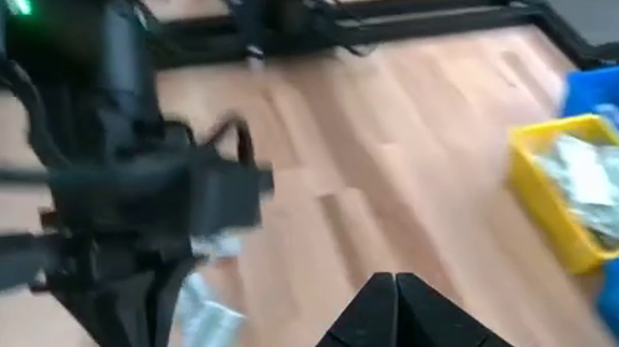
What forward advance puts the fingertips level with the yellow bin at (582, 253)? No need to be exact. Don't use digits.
Twenty-seven centimetres.
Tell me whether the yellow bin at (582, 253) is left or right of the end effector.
Right.
